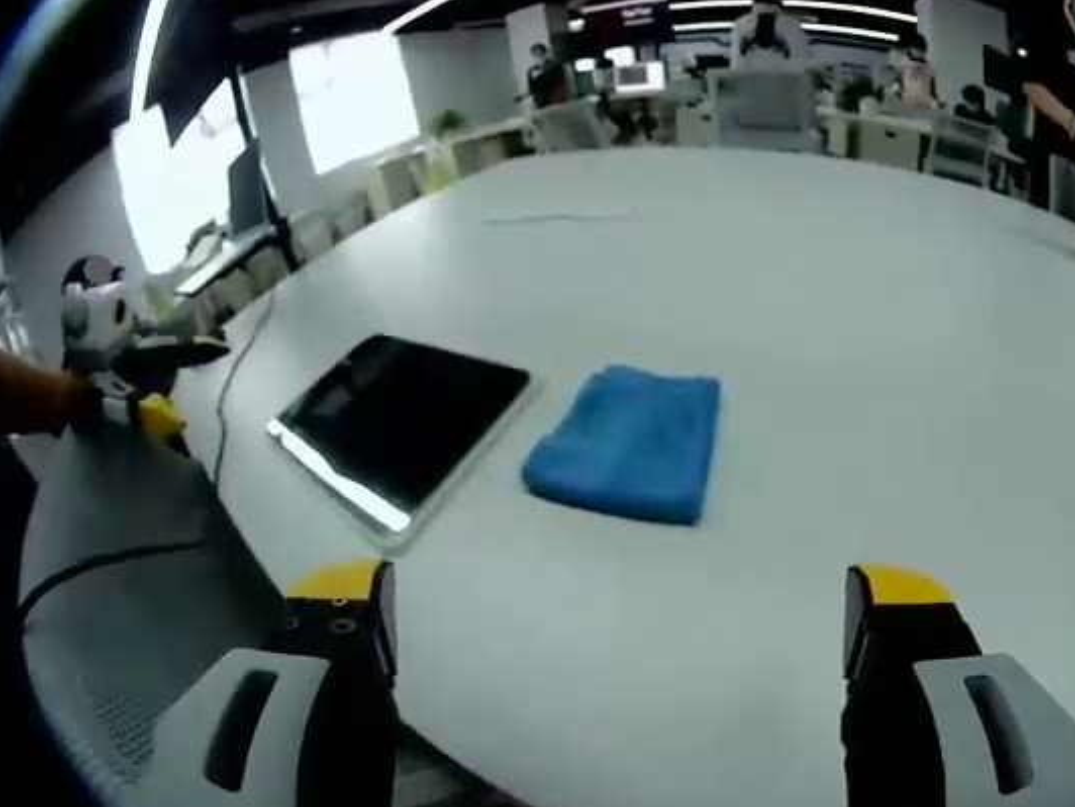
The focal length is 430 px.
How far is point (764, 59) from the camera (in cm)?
163.1
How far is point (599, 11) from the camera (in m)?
2.10
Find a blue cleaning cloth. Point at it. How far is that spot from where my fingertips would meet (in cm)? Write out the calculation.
Where the fingertips would meet: at (633, 551), depth ≈ 12.8 cm
Blue cleaning cloth: at (629, 454), depth ≈ 22.5 cm
Ahead = object depth - fingertip depth = 22.5 - 12.8 = 9.7 cm
Right of the fingertips ≈ 0.5 cm
Down from the fingertips ≈ -1.5 cm
Total distance = √(ahead² + right² + down²) = √(9.7² + 0.5² + (-1.5)²) = 9.8 cm
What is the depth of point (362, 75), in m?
3.58
